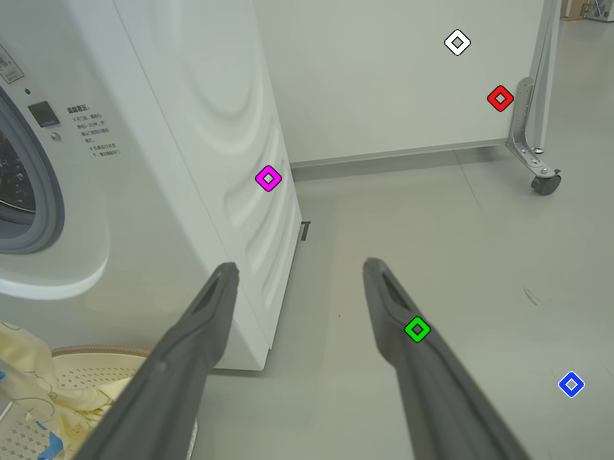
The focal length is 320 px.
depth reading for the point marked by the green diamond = 7.4 centimetres.
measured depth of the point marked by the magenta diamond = 58.4 centimetres.
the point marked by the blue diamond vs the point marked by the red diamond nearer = The point marked by the blue diamond.
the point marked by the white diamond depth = 69.4 centimetres.
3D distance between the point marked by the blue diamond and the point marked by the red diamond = 64.2 centimetres.
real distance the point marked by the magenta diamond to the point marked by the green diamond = 53.3 centimetres.
